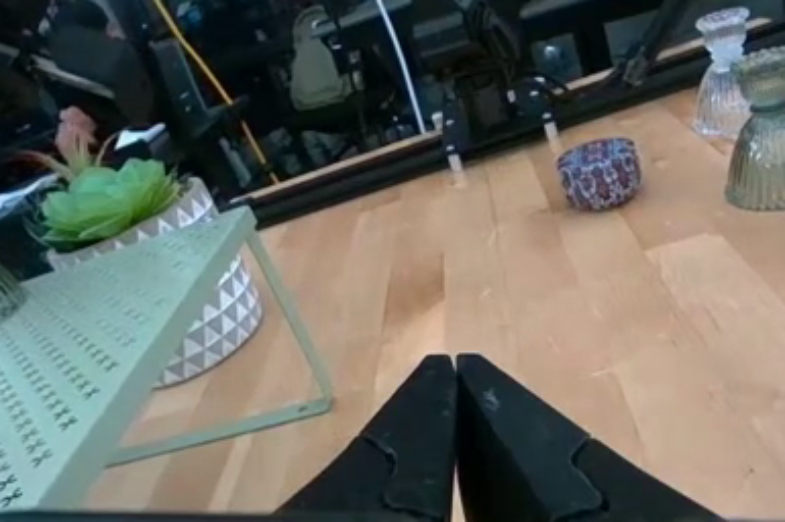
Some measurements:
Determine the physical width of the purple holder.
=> Maybe 5.8 centimeters.
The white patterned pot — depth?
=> Around 53.3 centimeters.
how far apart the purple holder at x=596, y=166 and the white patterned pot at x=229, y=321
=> Roughly 31.4 centimeters in a straight line.
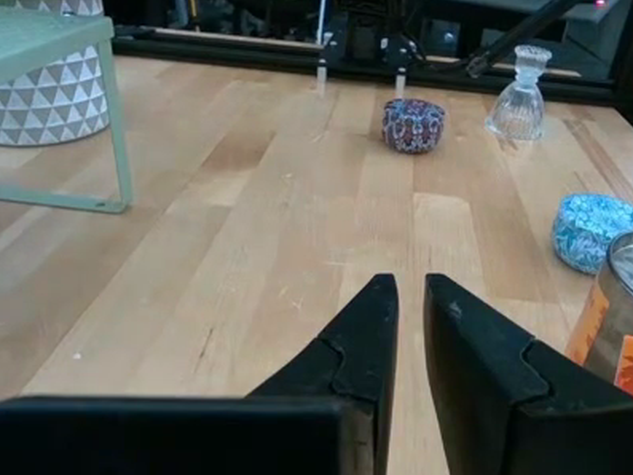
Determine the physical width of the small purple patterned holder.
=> Maybe 6.0 centimeters.
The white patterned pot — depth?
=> Around 45.5 centimeters.
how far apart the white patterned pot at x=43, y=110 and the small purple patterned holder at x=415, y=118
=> Roughly 33.9 centimeters in a straight line.
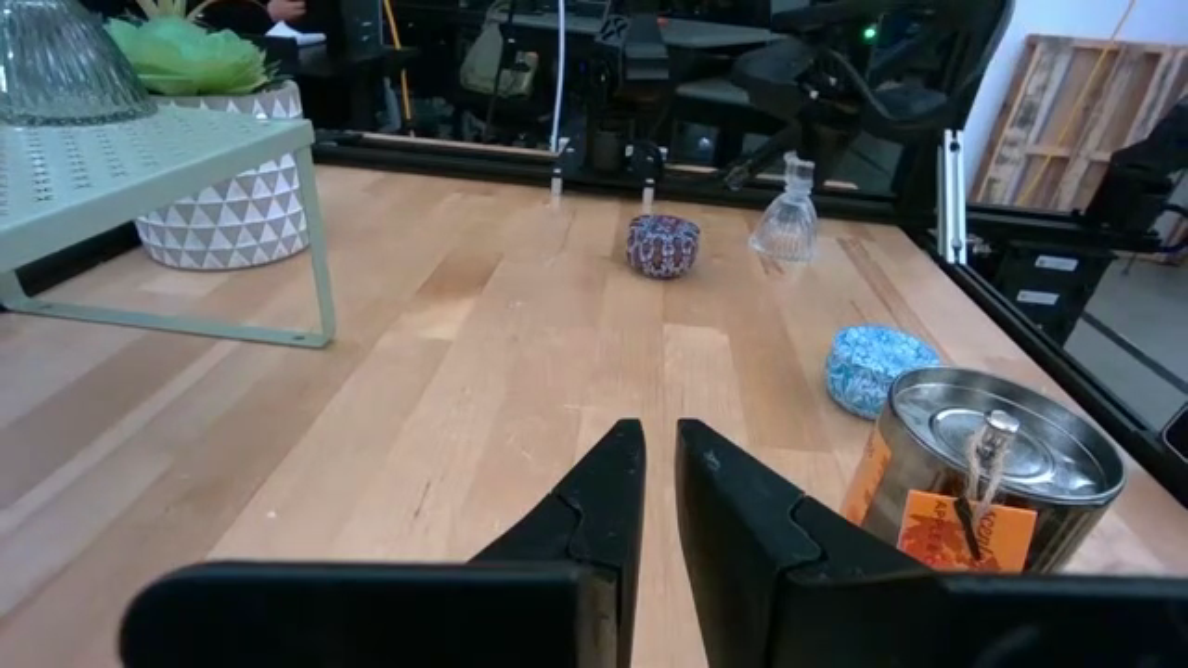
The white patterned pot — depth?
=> Around 45.4 centimeters.
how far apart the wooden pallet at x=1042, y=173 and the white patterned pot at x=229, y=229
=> Roughly 421.3 centimeters in a straight line.
